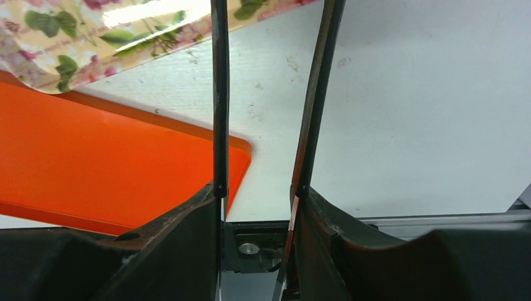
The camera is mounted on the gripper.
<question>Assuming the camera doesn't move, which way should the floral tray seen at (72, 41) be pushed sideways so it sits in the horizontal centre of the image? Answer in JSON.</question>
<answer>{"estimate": "right"}</answer>
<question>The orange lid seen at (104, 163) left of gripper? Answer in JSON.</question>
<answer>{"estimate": true}</answer>
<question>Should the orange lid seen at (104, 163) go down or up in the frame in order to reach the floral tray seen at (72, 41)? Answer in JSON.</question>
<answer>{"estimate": "up"}</answer>
